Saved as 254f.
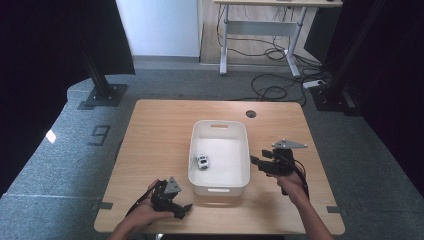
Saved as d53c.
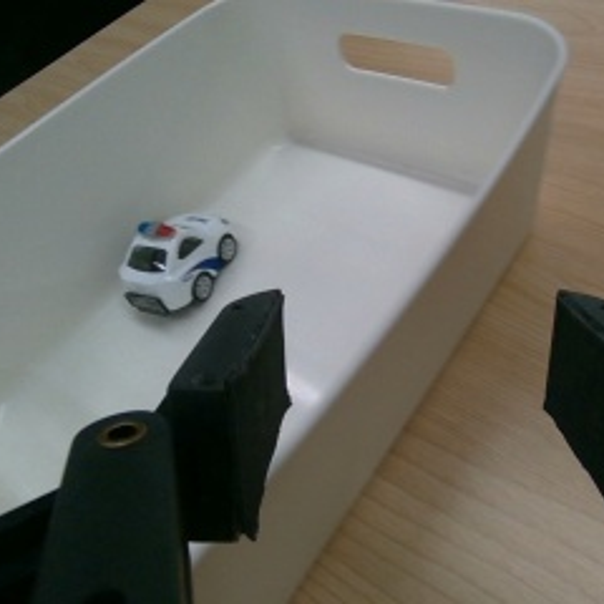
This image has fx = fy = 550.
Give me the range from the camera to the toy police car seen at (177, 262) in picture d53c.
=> Around 268 mm.
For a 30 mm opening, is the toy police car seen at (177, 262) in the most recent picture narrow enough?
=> No.
